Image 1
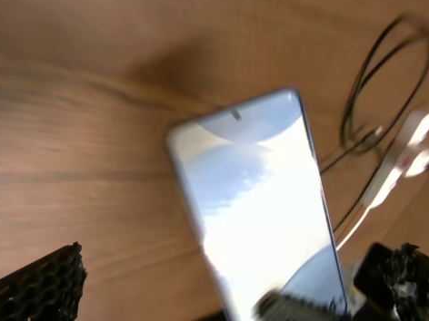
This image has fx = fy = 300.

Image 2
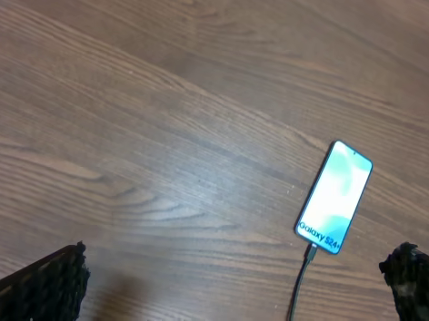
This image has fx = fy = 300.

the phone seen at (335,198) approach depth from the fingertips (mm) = 293
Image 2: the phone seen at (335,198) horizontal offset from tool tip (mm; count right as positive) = +157
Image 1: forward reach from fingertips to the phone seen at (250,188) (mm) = 61
